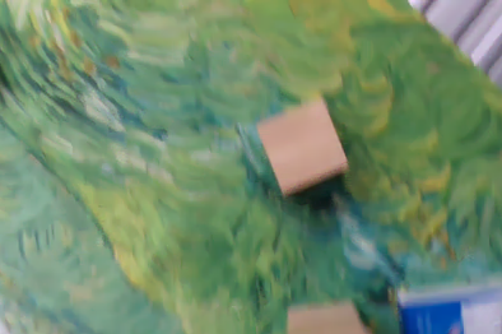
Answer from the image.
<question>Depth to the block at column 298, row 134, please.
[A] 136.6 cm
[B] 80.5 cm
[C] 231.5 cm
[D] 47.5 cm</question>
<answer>[D]</answer>
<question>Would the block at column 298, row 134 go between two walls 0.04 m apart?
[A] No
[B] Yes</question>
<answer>[A]</answer>
